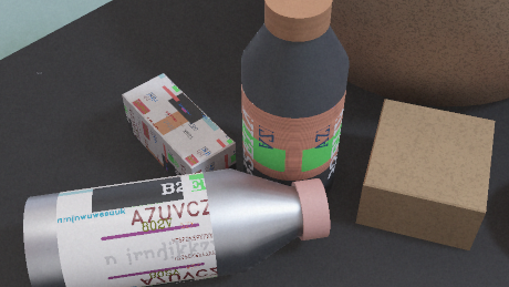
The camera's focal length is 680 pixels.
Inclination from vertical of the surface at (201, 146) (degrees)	90°
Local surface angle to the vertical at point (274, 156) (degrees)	0°
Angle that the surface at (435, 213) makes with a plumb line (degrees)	0°
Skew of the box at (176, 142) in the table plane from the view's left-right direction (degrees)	52°
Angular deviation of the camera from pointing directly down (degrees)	41°
